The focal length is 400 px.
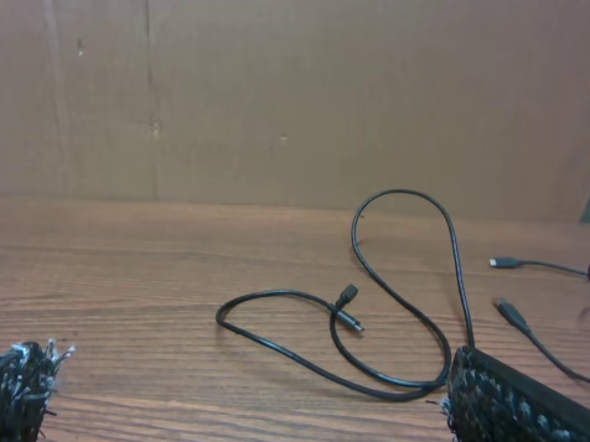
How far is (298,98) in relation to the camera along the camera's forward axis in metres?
0.575

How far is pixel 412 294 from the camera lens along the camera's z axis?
451 millimetres

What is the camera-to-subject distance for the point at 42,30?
52.1 cm

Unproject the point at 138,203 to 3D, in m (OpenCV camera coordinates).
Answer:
(-0.247, -0.027, 0.613)

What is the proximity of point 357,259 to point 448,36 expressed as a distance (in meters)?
0.322

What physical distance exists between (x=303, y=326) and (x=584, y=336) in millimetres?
269

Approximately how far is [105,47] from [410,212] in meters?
0.511

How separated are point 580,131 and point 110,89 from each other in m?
0.681

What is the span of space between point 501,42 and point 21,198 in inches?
29.00

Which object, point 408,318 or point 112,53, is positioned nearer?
point 408,318

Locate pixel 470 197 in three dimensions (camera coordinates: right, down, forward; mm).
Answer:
(269, -36, 649)

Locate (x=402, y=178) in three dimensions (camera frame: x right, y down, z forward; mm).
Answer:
(162, -64, 631)

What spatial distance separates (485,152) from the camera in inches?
24.46

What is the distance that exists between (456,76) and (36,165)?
63.9 cm

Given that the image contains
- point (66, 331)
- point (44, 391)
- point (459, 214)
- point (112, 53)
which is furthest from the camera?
point (459, 214)

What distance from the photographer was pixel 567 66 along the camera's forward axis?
57.7 cm

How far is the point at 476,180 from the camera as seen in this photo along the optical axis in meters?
0.638

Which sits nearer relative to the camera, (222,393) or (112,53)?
(222,393)

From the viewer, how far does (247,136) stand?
0.594 m

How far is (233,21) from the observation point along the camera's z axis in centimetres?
53.1

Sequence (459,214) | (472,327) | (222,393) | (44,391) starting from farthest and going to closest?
1. (459,214)
2. (472,327)
3. (222,393)
4. (44,391)

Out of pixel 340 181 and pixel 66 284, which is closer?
pixel 66 284

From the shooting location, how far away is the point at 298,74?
1.847ft
